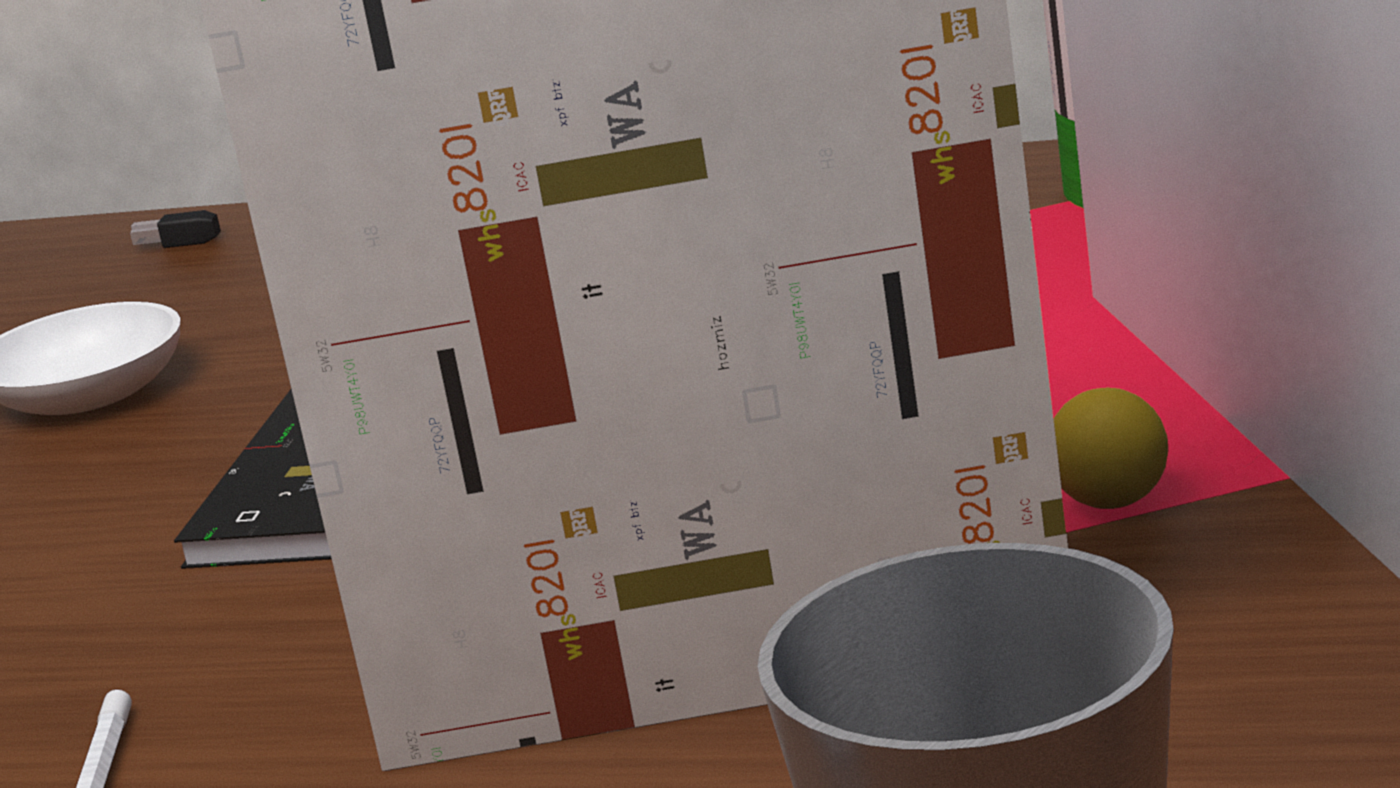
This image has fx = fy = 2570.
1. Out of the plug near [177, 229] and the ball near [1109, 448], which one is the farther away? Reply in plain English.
I'd go with the plug.
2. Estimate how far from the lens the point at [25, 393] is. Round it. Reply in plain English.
It's about 105 centimetres away.
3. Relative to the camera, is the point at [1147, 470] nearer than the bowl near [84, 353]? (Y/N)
Y.
